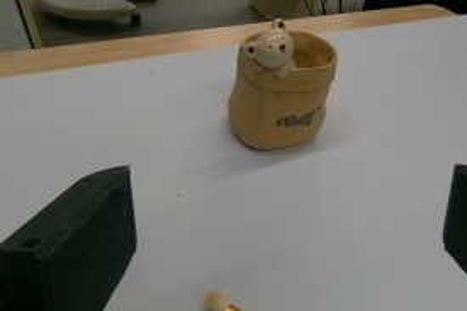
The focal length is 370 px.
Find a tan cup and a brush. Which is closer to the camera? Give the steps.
Tan cup: at (277, 107), depth ≈ 28.6 cm
Brush: at (219, 306), depth ≈ 20.9 cm
Depths: 20.9 < 28.6
Closer: brush
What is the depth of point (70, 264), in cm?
6.7
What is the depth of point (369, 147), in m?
0.335
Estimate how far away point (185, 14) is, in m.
1.954
